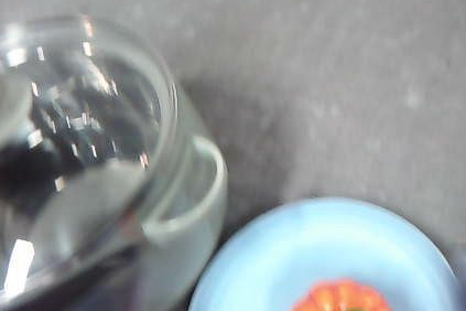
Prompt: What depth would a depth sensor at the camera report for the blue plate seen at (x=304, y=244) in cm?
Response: 39.8 centimetres

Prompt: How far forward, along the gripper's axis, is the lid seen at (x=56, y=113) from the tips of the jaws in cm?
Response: 28.9 centimetres

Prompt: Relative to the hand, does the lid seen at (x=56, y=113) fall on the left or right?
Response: left

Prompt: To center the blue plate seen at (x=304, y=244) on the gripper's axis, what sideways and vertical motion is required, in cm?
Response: right by 0.5 centimetres / down by 13.4 centimetres

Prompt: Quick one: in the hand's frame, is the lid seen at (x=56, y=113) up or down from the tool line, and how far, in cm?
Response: down by 4.2 centimetres

